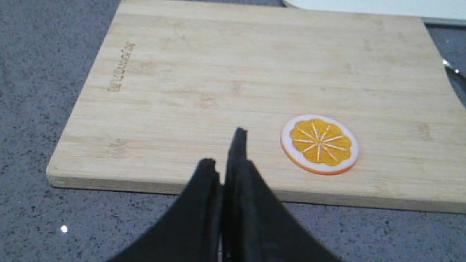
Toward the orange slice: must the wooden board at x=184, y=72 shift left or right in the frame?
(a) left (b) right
b
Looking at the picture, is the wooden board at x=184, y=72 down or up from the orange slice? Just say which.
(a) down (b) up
b
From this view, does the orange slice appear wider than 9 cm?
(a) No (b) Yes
a
